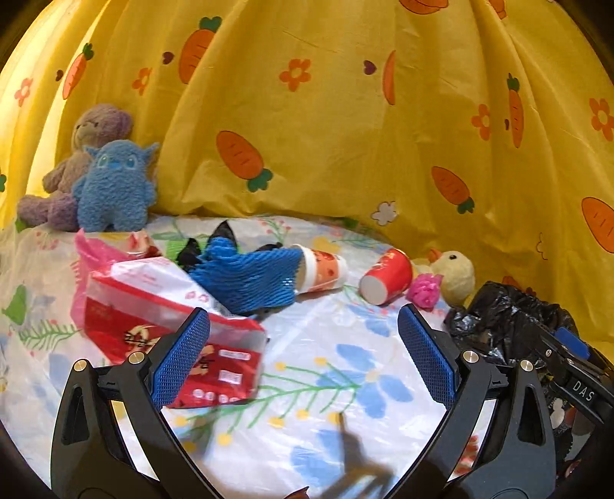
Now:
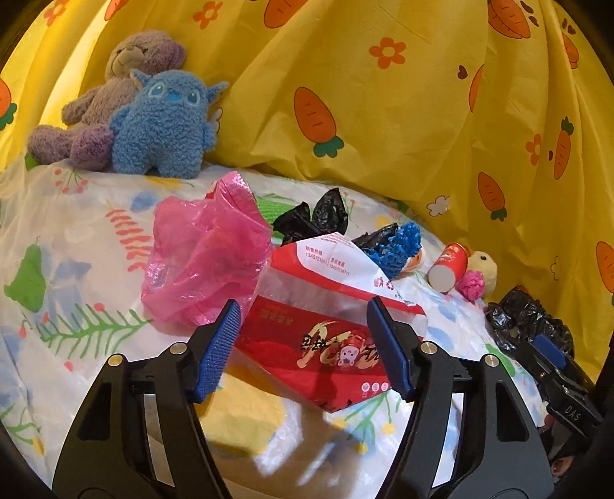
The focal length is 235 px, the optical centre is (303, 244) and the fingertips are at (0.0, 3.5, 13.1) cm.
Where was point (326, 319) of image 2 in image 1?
[145, 323]
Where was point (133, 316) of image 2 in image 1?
[71, 327]
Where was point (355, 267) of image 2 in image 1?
[167, 282]
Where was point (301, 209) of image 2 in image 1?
[191, 244]
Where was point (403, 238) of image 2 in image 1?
[209, 254]
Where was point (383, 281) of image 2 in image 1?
[196, 294]
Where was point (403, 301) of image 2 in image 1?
[219, 314]
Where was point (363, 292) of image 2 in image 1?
[175, 303]
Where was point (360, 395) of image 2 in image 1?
[193, 400]
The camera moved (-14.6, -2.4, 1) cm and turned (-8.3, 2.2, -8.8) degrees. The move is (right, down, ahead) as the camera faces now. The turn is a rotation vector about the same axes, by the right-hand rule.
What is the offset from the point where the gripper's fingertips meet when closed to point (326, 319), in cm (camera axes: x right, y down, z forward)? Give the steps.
In image 1: (145, 323)
Lens distortion: too large to triangulate
Depth by eye ≈ 12.6 cm
Right of the camera ≈ 1.3 cm
Down from the camera ≈ 4.2 cm
Offset = (right, down, depth) − fingertips = (1.3, 4.2, 12.6) − (0.0, 3.5, 13.1) = (1.3, 0.7, -0.5) cm
Between the fingers? yes
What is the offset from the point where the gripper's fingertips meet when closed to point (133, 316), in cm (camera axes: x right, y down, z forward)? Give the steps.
In image 1: (71, 327)
Lens distortion: too large to triangulate
Depth by eye ≈ 13.6 cm
Right of the camera ≈ -12.9 cm
Down from the camera ≈ 5.4 cm
Offset = (right, down, depth) − fingertips = (-12.9, 5.4, 13.6) − (0.0, 3.5, 13.1) = (-12.9, 1.9, 0.5) cm
Between the fingers? no
